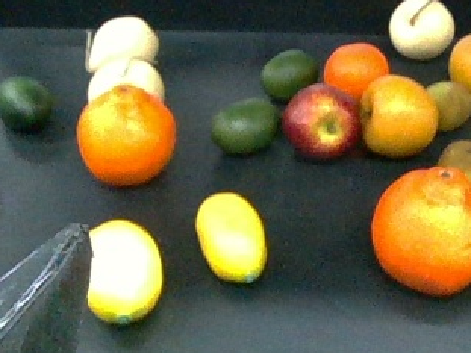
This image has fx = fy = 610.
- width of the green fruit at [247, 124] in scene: 3 in.
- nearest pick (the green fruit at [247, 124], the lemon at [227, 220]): The lemon.
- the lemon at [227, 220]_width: 2 in.
